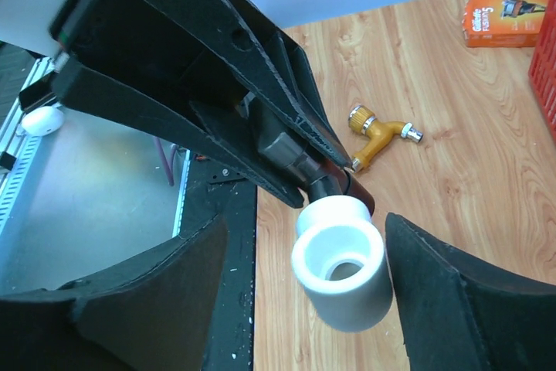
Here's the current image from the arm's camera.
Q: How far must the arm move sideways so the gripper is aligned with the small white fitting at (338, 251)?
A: My estimate is 1.8 centimetres to the right.
